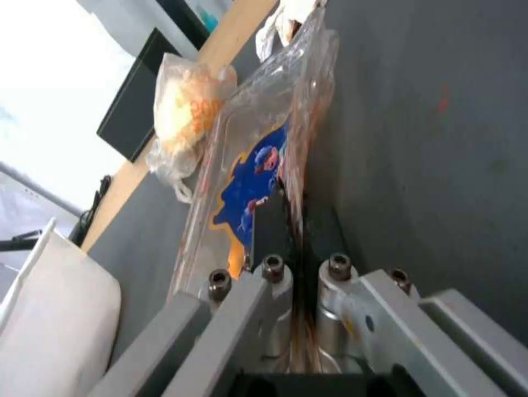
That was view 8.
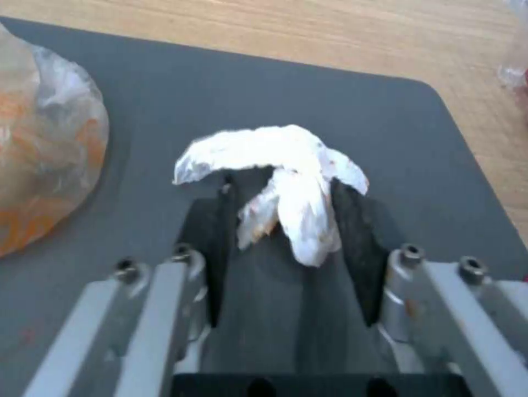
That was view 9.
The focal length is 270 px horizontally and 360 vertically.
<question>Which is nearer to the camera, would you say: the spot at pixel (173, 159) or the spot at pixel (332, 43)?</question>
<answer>It looks like the spot at pixel (173, 159) is nearer.</answer>
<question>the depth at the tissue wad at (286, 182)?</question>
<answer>Roughly 11.9 cm from the viewpoint.</answer>
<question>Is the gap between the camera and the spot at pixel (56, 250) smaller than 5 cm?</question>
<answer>nope</answer>
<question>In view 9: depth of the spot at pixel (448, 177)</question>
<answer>It's about 17.8 cm away.</answer>
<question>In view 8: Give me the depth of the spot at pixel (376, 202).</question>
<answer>Roughly 12.6 cm from the viewpoint.</answer>
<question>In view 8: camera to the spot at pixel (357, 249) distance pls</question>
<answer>Depth: 12.3 cm.</answer>
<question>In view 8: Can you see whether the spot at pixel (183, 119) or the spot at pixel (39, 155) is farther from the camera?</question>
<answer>Probably the spot at pixel (39, 155).</answer>
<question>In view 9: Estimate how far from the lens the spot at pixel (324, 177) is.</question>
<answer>About 12.4 cm.</answer>
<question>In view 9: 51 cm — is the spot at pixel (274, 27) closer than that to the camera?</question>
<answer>yep</answer>
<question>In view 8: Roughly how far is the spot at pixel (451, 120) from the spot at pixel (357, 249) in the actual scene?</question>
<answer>Roughly 5.7 cm in a straight line.</answer>
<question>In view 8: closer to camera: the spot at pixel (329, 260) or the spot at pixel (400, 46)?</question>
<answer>Looks like the spot at pixel (329, 260).</answer>
